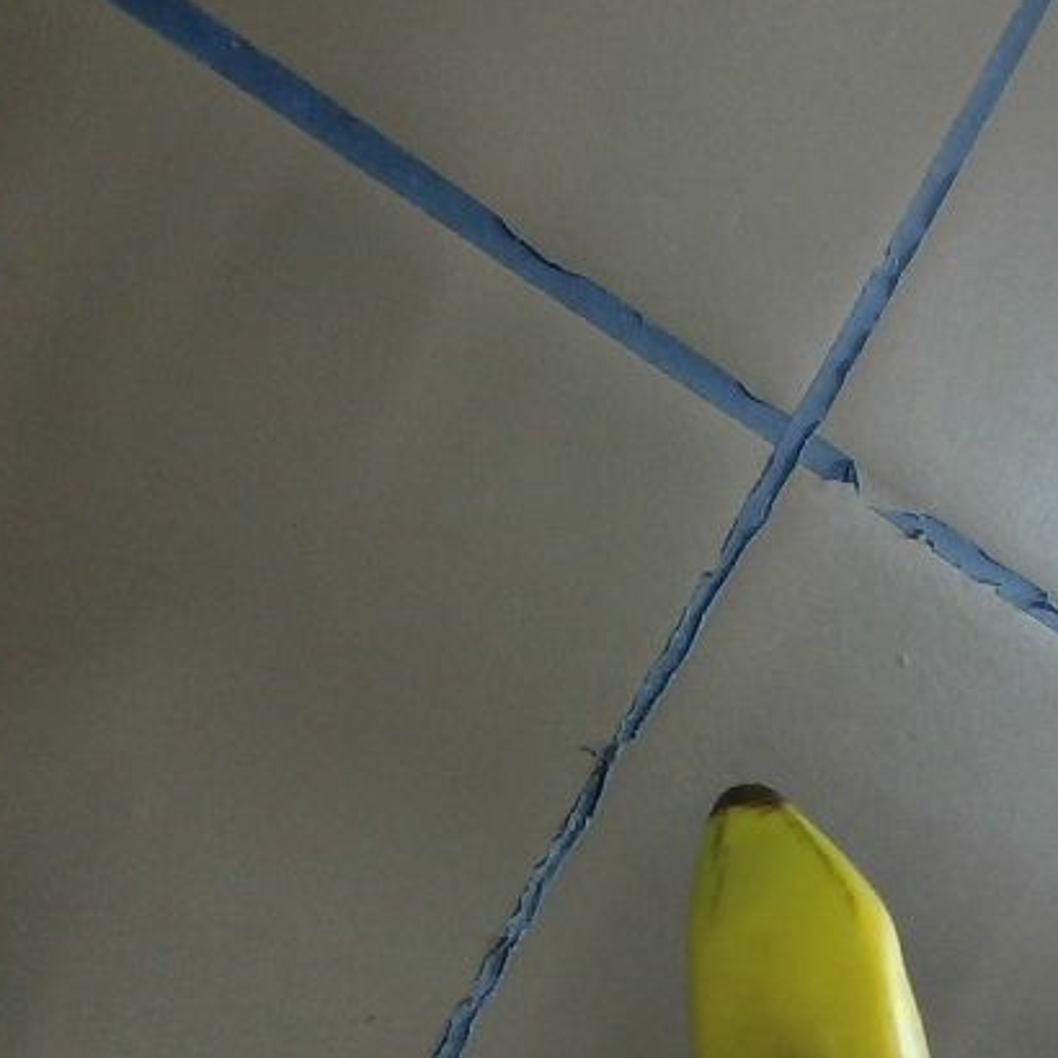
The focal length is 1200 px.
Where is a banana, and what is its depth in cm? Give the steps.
Position in the image: (803, 1005)
Endpoints: (690, 943), (896, 943)
Size in pixels = 896 - 690 = 206 px
Actual size ~ 2.9 cm
Depth = focal length * actual size / size in pixels = 1200 * 2.9 / 206 = 16.9 cm
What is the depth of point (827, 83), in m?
0.343
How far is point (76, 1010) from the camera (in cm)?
29.9
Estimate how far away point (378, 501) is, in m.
0.309
